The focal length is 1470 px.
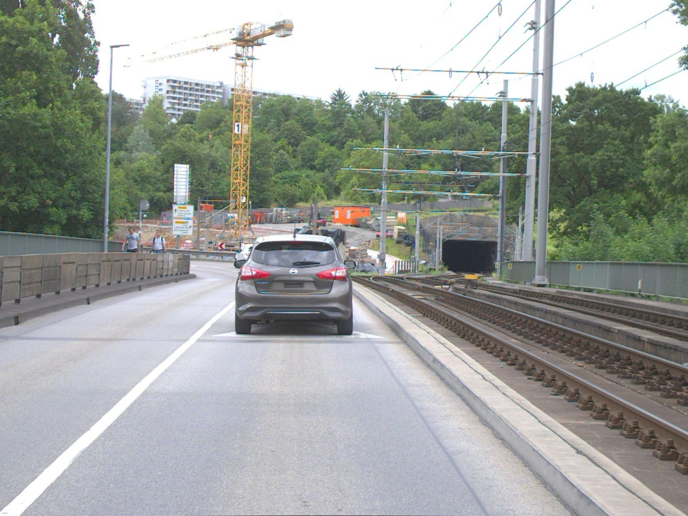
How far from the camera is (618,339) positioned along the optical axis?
23.3 metres

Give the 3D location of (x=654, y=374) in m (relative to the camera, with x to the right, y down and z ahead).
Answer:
(3.46, 1.30, 16.53)

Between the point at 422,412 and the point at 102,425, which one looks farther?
the point at 422,412

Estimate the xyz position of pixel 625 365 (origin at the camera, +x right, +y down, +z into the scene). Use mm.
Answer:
(3378, 1275, 17723)

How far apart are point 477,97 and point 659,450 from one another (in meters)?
56.9

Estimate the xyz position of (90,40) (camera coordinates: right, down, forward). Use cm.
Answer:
(-1223, -1040, 7074)

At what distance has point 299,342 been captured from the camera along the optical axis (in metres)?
20.2

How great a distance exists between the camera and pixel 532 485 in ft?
29.6

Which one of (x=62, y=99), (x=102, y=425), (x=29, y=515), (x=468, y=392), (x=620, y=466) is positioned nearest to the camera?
(x=29, y=515)

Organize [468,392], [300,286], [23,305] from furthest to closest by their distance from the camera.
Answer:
[23,305] → [300,286] → [468,392]

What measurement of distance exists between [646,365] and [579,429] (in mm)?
6021

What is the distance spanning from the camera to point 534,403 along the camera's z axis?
1228 cm

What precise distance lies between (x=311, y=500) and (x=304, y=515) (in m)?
0.42

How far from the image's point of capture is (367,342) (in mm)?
20290

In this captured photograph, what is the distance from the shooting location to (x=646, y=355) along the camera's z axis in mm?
18413

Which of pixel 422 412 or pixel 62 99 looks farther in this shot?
pixel 62 99

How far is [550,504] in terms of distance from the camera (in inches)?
335

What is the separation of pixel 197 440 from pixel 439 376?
5.48 m

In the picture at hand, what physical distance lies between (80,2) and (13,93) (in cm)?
1863

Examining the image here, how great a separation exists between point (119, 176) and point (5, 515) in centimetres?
4988

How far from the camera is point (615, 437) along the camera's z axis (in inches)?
453

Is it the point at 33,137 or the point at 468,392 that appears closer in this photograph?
the point at 468,392

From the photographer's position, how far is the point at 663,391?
15.1 meters
